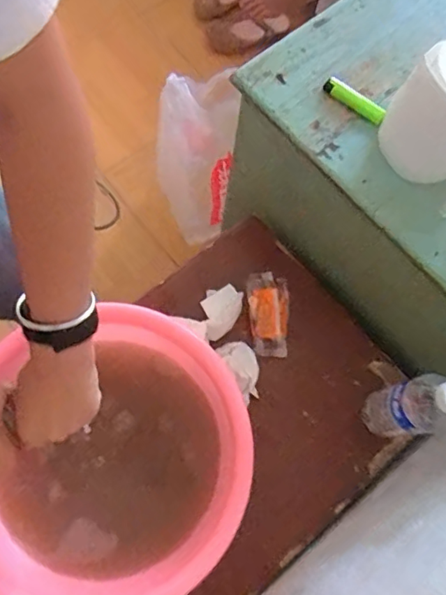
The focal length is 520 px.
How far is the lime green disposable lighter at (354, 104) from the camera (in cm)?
63.0
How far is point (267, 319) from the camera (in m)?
0.729
